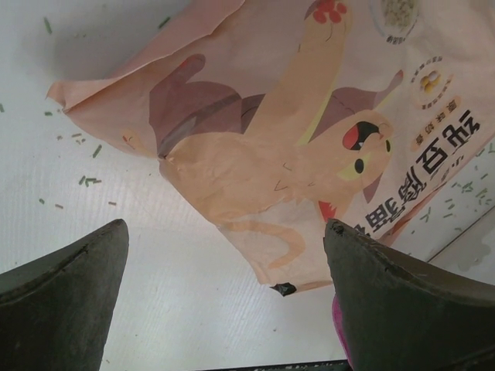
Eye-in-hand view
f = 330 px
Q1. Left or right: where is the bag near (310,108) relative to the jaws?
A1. right

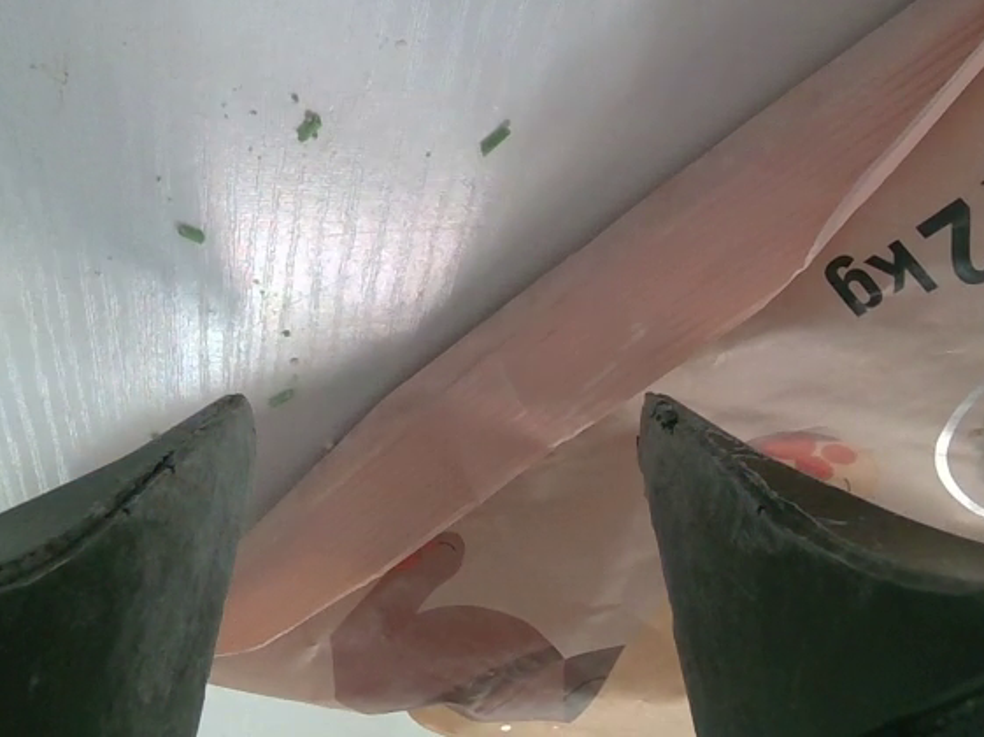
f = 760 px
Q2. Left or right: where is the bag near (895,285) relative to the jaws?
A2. right

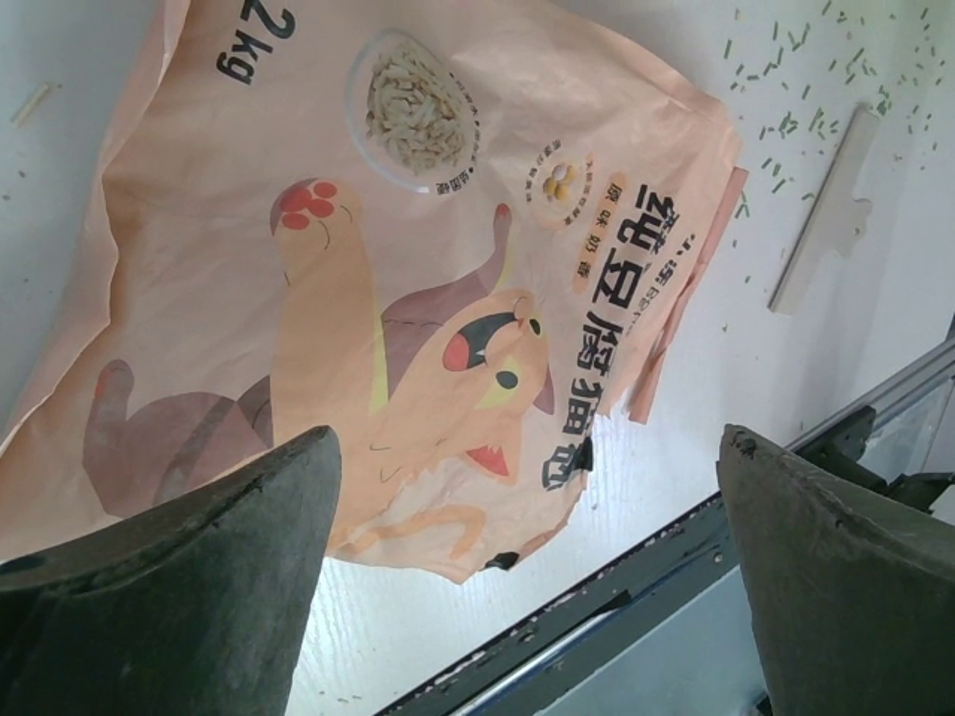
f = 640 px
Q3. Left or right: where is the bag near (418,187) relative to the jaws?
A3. left

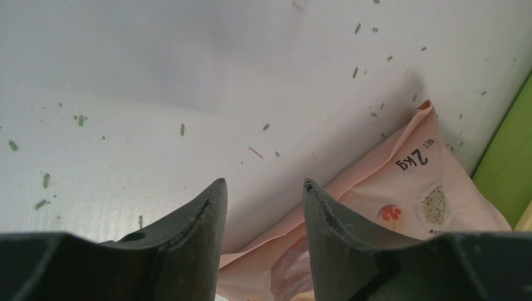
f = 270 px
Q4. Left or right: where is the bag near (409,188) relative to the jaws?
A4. right

